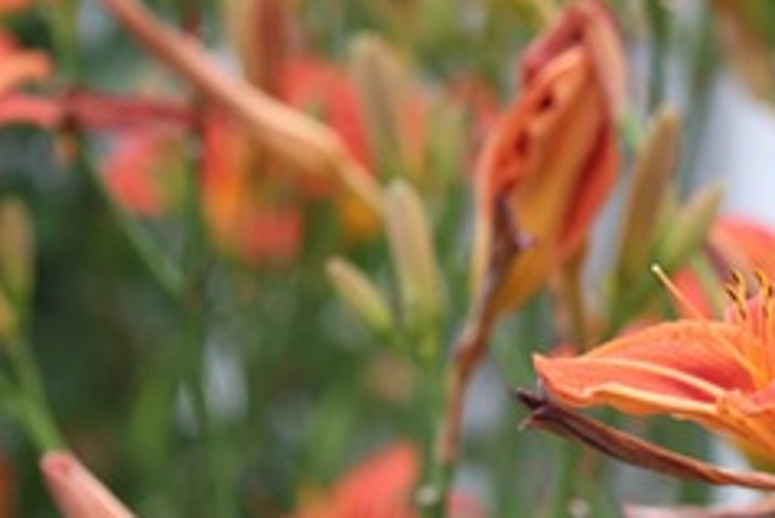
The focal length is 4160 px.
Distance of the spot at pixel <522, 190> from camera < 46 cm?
No.
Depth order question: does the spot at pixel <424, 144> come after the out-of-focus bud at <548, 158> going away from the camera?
Yes.
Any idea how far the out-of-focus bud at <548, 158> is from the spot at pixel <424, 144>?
232 mm.
